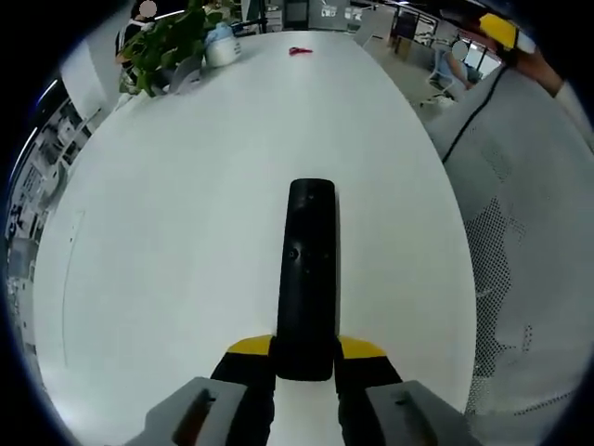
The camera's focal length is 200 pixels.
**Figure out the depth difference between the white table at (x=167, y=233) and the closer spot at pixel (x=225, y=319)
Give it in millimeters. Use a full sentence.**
Behind the spot at pixel (x=225, y=319), at a greater camera distance, sits the white table at (x=167, y=233), by 26 millimeters.

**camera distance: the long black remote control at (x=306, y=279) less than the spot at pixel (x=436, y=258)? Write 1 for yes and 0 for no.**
1

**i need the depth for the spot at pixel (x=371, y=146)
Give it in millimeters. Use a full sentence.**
The z-distance from the camera to the spot at pixel (x=371, y=146) is 200 millimeters.

